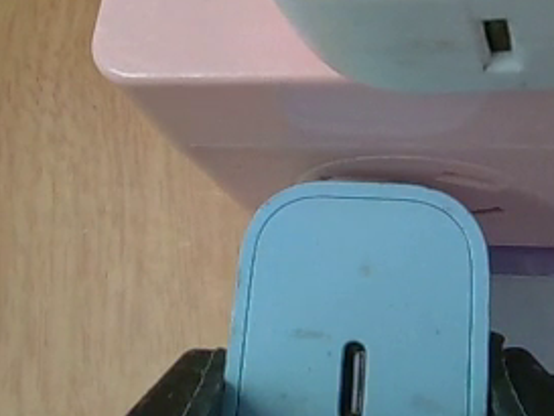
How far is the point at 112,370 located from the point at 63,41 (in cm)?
8.1

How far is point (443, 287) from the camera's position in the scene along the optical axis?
0.084 m

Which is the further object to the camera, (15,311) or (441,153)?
(15,311)

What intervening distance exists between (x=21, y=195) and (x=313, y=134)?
12.2 cm

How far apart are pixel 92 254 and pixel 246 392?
10.3cm

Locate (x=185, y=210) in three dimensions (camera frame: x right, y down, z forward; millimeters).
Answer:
(-20, 0, 177)

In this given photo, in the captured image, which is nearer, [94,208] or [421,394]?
[421,394]

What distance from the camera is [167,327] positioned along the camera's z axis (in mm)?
172

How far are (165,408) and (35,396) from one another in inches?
4.26

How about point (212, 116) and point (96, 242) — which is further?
point (96, 242)

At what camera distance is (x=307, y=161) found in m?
0.095

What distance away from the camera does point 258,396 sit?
86mm

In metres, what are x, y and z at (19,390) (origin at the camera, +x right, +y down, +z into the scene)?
(-0.054, 0.038, 0.179)

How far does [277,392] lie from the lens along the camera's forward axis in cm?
8.5

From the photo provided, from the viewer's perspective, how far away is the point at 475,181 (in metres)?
0.096

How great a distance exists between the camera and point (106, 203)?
7.23 inches

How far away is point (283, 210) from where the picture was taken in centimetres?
9.0

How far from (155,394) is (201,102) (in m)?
0.029

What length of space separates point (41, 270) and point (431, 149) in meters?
0.121

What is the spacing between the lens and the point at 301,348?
0.282 ft

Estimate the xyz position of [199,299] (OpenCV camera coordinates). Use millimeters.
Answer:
(-16, 19, 172)
